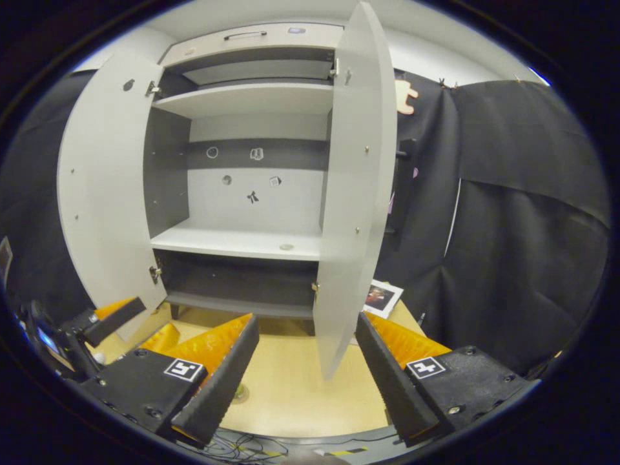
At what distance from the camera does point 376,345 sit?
0.10 meters

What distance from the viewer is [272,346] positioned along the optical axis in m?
0.55

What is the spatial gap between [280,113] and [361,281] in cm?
65.4

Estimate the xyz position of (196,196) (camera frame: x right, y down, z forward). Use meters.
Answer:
(-0.415, -0.156, 0.669)

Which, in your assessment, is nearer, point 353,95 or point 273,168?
point 353,95

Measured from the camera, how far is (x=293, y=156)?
0.66 meters

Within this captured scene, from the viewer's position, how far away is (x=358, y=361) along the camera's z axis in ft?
1.63

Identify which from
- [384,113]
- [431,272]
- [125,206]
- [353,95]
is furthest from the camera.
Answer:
[431,272]

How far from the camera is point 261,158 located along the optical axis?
0.66 metres

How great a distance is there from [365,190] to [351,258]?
97 millimetres

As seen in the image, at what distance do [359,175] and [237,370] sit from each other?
0.24 m

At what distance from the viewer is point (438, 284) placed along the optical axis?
1.06 meters

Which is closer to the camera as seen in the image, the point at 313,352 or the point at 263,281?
the point at 313,352

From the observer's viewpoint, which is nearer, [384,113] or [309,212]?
[384,113]

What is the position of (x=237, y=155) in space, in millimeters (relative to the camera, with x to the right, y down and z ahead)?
(-247, -307, 642)

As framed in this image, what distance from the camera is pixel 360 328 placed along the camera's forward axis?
13.2cm

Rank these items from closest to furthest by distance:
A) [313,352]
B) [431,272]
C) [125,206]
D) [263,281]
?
[125,206], [313,352], [263,281], [431,272]

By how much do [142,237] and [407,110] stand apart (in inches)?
49.39

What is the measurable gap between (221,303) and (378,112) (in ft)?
2.16

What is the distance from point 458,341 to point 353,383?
2.801ft

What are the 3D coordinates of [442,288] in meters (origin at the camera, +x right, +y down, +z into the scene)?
(0.798, 0.369, 1.006)

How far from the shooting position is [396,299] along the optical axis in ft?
2.08

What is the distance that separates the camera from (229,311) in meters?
0.55
